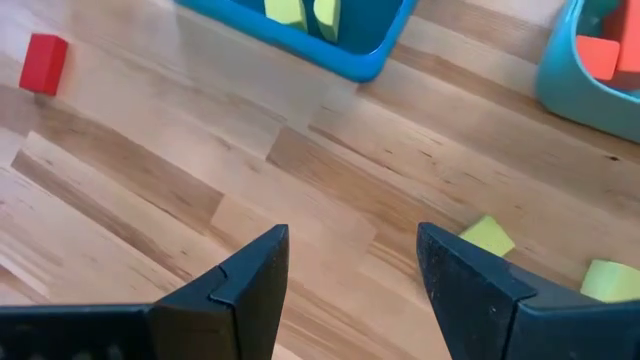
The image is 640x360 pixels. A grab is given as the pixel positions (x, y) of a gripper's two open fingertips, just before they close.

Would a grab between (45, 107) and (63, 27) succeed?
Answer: Yes

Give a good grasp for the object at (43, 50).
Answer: [[19, 96], [72, 34]]

